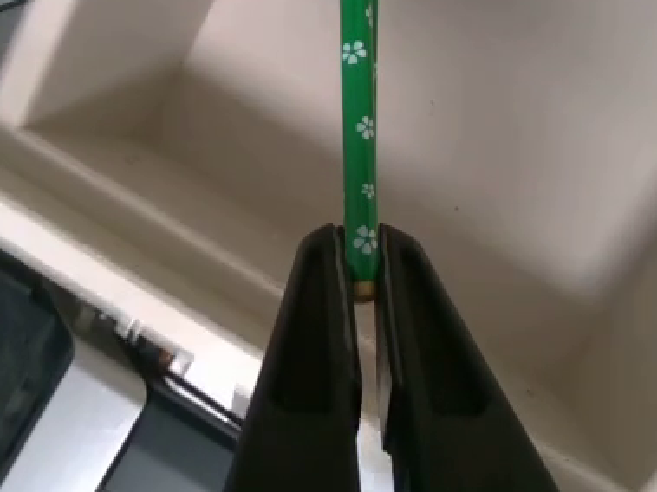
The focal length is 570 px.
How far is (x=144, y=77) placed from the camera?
1.169 ft

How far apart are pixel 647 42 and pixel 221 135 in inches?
10.90

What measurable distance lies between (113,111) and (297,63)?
123 mm

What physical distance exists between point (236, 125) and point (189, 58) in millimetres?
55

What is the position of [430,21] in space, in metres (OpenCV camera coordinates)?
(0.065, -0.143, 0.365)

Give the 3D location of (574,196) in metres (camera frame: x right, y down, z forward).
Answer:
(0.159, -0.032, 0.372)

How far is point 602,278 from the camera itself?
1.229ft

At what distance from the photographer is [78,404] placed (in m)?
0.271

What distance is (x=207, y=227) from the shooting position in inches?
11.23

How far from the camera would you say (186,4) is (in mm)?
354

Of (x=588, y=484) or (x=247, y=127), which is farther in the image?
(x=247, y=127)

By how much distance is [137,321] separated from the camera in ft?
0.738

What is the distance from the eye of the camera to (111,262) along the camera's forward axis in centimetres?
22.6

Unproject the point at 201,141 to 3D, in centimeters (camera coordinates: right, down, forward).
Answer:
(-8.9, -7.3, 39.5)

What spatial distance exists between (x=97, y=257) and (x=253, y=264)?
0.072m

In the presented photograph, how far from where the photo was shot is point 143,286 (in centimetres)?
22.6

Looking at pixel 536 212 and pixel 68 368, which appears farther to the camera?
pixel 536 212

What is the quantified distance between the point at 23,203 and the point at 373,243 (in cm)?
16.5

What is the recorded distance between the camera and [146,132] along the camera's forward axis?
39.0 cm

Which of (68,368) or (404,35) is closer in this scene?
(68,368)

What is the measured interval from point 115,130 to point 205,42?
0.289 feet
